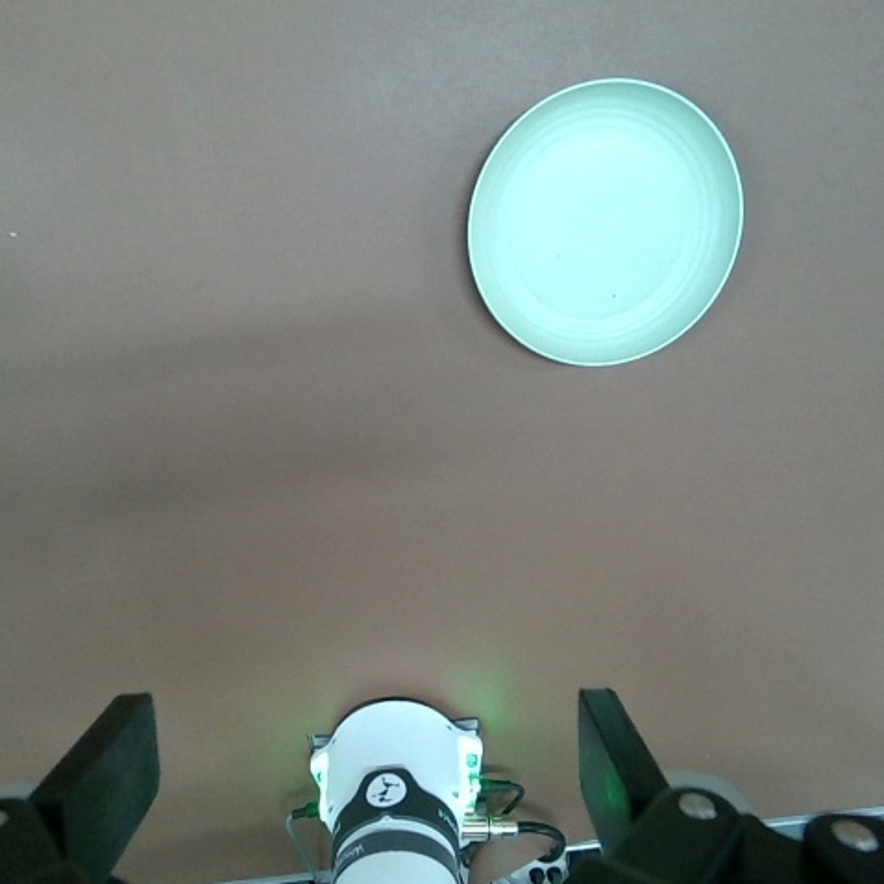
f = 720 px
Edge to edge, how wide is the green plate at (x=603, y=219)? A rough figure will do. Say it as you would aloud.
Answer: twenty-three centimetres
